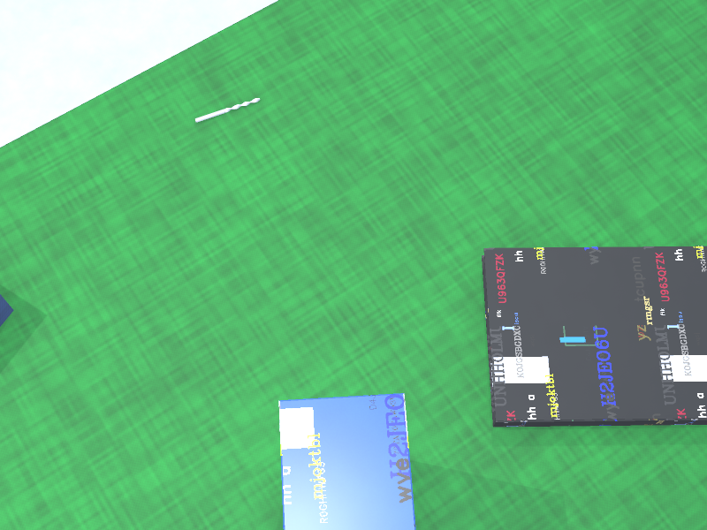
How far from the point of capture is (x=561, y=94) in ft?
2.698

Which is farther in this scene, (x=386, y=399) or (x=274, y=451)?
(x=274, y=451)

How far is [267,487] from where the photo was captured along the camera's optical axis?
0.699 metres

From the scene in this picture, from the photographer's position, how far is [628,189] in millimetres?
790

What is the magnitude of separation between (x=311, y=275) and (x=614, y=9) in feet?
1.126

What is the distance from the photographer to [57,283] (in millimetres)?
755

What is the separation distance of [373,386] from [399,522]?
197 mm

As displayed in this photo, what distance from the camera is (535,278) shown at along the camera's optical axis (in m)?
0.745

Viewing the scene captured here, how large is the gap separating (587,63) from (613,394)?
28.0 centimetres

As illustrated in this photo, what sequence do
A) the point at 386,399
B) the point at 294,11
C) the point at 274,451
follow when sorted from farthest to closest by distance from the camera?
1. the point at 294,11
2. the point at 274,451
3. the point at 386,399

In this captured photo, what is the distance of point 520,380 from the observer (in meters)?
0.715

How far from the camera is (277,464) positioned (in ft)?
2.315

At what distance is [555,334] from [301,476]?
0.845 ft

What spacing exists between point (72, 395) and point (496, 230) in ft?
1.083

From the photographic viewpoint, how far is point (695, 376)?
71.7 centimetres

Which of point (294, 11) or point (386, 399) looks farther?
point (294, 11)

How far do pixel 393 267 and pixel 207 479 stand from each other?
203 millimetres

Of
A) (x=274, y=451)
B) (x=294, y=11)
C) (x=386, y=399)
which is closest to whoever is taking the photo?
(x=386, y=399)

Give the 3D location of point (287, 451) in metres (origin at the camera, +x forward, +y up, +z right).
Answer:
(0.550, -0.099, -0.035)

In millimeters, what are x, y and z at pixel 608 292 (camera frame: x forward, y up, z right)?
(741, -20, 183)

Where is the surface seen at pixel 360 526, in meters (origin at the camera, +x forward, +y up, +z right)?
(0.535, -0.135, 0.003)

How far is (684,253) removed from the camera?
0.753m
